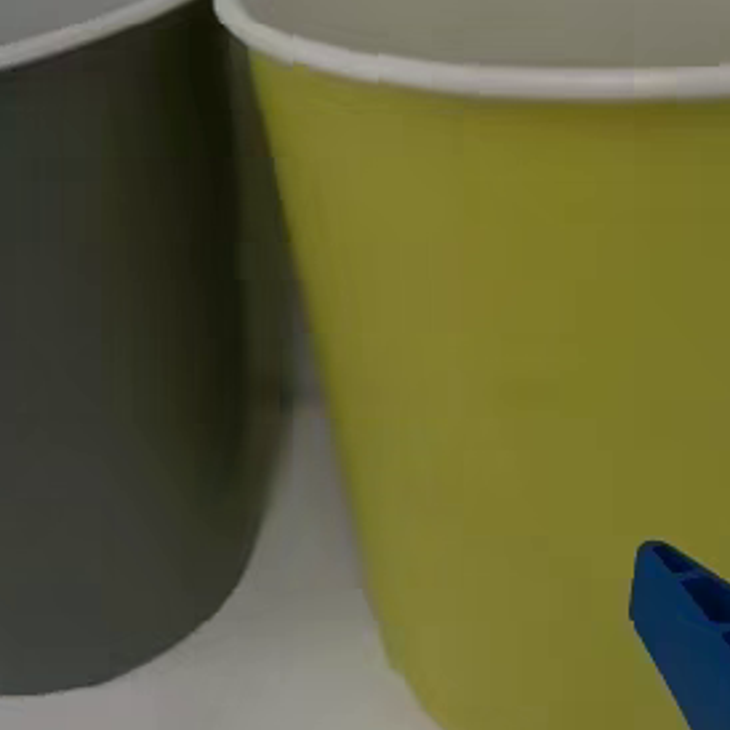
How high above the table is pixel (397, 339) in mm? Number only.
162
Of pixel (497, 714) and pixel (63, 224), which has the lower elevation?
pixel (497, 714)
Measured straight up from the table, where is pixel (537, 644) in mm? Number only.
68
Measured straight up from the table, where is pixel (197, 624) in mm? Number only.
0
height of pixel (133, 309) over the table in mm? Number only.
146
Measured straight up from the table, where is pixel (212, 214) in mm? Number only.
158
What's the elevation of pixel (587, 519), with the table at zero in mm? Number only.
120
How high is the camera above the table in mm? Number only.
294
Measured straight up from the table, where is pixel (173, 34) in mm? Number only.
220
